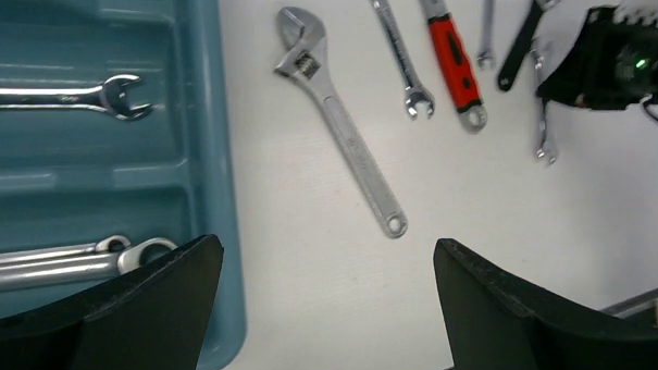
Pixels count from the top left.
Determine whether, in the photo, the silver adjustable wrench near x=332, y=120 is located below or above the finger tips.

Above.

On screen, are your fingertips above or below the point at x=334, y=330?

Above.

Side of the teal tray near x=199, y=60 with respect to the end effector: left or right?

Left.

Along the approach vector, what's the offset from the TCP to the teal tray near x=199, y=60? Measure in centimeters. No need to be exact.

Approximately 16 cm.

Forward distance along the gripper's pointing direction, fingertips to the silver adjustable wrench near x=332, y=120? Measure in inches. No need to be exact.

Approximately 9 in.

